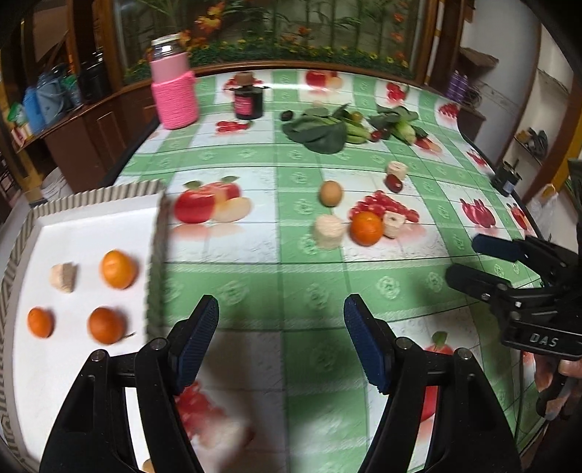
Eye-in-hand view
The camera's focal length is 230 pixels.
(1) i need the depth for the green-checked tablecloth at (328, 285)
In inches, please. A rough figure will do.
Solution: 7 inches
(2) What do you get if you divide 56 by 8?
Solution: Dividing 56 by 8 gives 7.
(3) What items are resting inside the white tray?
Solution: Three orange round items and a small beige piece
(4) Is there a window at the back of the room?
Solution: Yes, there is a window behind the table.
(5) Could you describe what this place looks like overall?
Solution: A table covered with a green and white cloth printed with red fruit fills most of the view, with small round items and leafy greens scattered on it. A white tray with a patterned rim sits on the left, and dark gripper fingers reach in from the bottom. Behind the table are a window and dark wooden furniture, and a black robotic-looking device is on the right.
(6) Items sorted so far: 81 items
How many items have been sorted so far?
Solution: 81 items
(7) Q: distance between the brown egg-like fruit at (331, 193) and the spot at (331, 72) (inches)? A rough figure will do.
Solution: 16 inches
